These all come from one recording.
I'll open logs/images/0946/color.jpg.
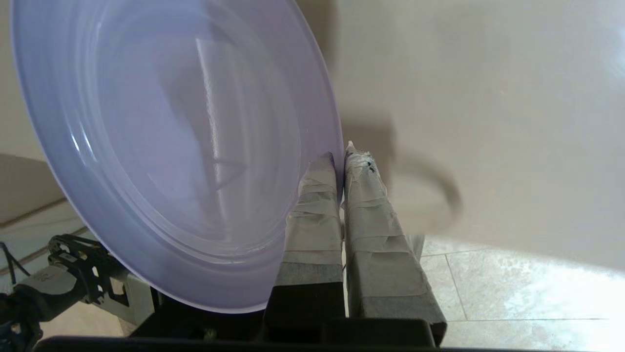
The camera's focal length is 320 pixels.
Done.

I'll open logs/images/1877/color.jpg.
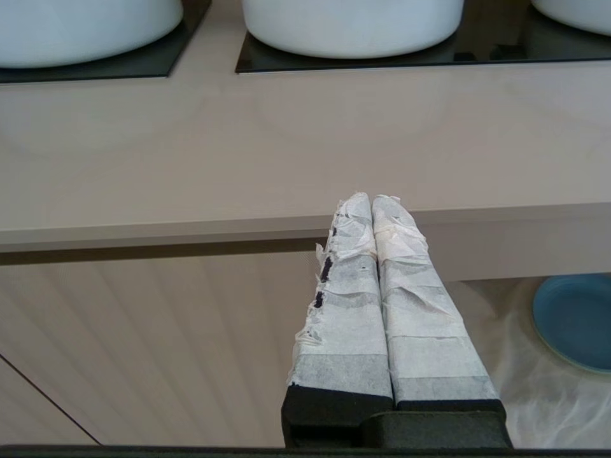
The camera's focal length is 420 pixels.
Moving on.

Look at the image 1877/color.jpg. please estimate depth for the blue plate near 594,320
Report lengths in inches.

27.1in from the camera.

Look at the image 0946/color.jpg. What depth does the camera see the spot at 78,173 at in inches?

It's about 7.9in away.

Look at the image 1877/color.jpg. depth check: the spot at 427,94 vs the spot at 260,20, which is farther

The spot at 260,20 is further away.

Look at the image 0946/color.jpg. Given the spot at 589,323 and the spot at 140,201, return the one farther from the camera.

The spot at 589,323, I'd say.

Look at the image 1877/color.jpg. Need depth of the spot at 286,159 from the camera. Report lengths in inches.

That's 15.0in.

